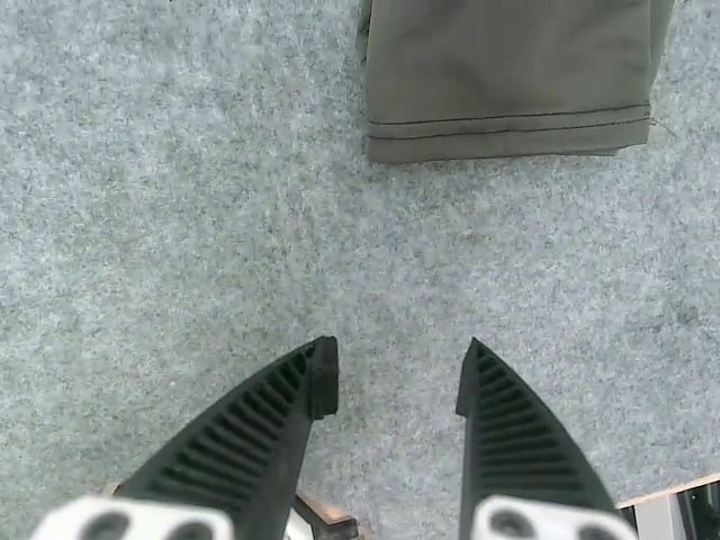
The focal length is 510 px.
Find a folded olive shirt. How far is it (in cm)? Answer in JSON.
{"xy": [506, 68], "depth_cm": 23.8}
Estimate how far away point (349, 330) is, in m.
0.261
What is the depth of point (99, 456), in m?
0.250
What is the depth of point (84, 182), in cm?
23.6
